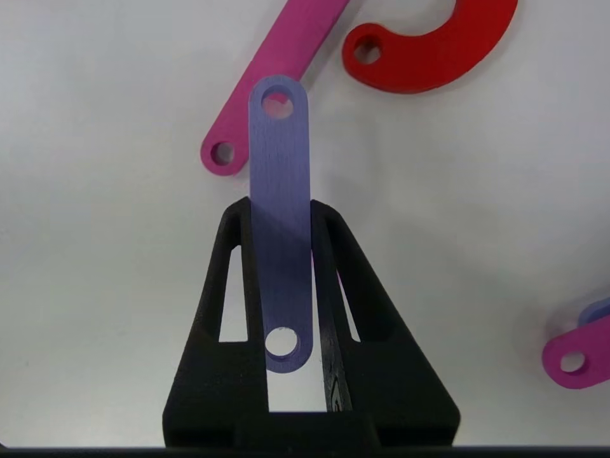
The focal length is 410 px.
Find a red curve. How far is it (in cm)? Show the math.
Pixel: (418, 50)
Edge pixels: (346, 70), (507, 28)
Size in the image = sqrt((507 - 346)^2 + (70 - 28)^2) = 166 px
Physical size ≈ 5.5 cm
Distance from the camera = focal length * physical size / size in the image = 410 * 5.5 / 166 = 13.6 cm
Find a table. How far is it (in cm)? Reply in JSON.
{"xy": [5, 191], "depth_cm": 17.2}
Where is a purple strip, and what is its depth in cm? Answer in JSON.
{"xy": [280, 191], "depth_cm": 11.7}
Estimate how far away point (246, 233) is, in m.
0.110
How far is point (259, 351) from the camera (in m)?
0.077
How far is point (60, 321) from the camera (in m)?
0.177
